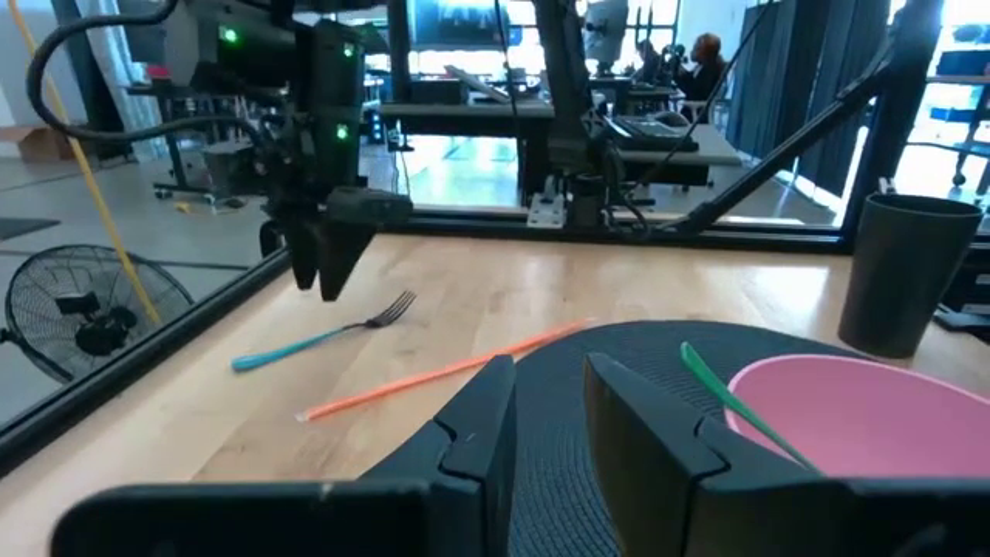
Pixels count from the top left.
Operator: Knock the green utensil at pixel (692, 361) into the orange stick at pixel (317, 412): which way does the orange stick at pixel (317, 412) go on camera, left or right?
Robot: left
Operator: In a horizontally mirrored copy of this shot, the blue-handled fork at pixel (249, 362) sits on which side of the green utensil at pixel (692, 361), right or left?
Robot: right
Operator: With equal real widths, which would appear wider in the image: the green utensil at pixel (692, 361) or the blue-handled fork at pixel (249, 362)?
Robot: the green utensil
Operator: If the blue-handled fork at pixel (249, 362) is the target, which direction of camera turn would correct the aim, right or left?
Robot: left
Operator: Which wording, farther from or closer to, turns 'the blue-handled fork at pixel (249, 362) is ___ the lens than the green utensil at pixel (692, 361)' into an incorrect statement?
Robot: closer to
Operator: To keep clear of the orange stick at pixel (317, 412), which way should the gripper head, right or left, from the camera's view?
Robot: right
